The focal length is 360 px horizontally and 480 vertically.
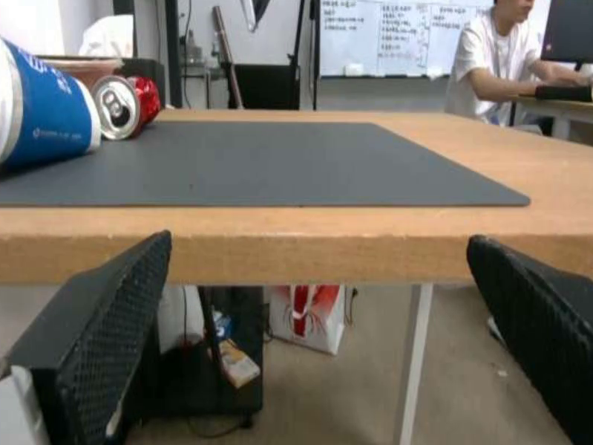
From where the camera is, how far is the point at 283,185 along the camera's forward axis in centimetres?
25.4

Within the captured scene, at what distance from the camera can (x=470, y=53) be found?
1.699 metres

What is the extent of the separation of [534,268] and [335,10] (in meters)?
2.581

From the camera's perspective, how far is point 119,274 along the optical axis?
0.085m

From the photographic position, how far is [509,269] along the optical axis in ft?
0.326

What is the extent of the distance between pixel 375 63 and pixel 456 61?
83.8cm

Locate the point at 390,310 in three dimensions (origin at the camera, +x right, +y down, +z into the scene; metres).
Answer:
(0.449, 0.316, 1.727)

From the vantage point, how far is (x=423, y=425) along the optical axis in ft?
3.727

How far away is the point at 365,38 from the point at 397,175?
2428 mm

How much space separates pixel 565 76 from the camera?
1276 mm

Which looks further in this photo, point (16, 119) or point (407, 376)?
point (407, 376)

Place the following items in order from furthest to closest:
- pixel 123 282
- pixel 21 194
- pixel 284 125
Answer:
pixel 284 125
pixel 21 194
pixel 123 282

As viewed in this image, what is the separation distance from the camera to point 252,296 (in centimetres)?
157.0

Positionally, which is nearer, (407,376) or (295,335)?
(407,376)

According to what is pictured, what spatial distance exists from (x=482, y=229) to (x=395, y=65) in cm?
258.1

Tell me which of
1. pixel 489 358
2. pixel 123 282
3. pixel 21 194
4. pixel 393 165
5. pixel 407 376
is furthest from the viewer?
pixel 489 358

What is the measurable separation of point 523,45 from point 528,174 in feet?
6.052

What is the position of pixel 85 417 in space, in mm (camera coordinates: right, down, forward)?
(-41, 28, 68)

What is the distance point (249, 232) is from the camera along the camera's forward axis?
0.601ft

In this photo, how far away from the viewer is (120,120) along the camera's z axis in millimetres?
409

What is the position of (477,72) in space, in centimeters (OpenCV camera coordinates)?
(82.7, -51.4, 166.1)

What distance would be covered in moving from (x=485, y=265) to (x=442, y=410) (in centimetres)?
125.1
